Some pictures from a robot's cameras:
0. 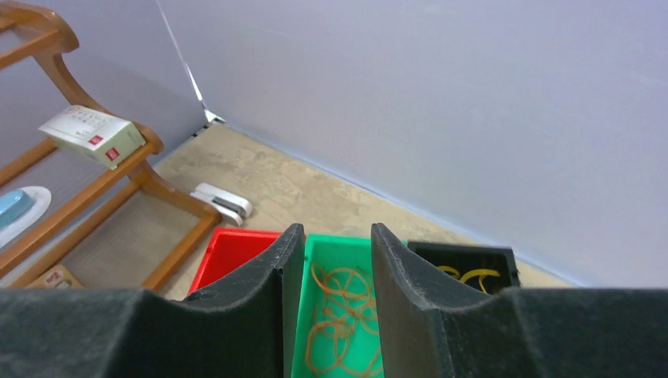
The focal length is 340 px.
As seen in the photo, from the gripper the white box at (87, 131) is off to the left.
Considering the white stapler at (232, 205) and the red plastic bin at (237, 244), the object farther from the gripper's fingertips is the white stapler.
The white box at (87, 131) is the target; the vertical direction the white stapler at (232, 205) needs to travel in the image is up.
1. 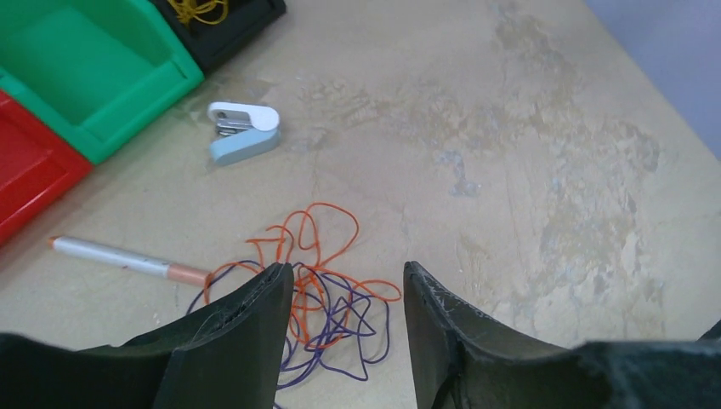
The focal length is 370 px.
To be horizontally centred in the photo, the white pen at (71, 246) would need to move right.
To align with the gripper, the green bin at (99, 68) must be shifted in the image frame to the right.
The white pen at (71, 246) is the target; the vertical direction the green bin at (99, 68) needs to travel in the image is down.
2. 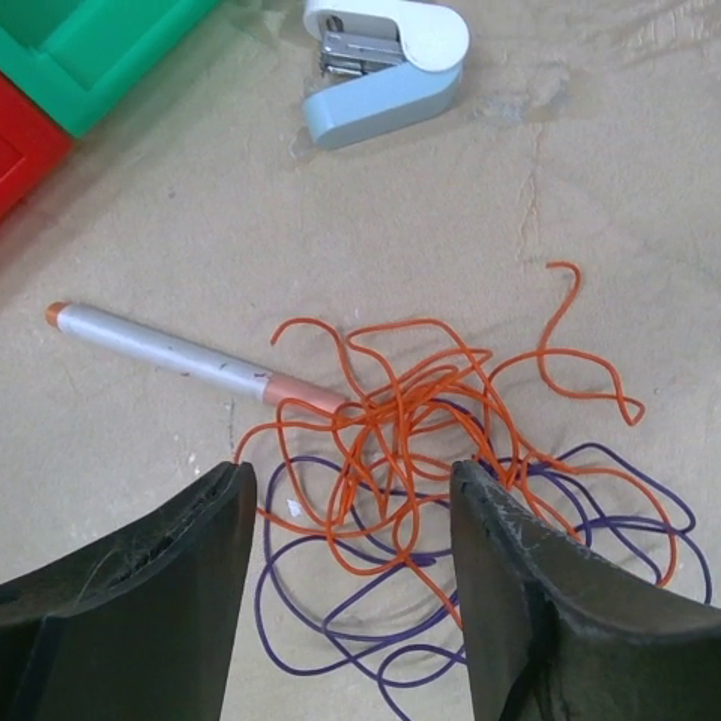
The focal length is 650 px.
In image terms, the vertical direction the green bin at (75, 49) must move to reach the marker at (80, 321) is down.
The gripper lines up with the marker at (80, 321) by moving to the left.
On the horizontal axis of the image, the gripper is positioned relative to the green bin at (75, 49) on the right.
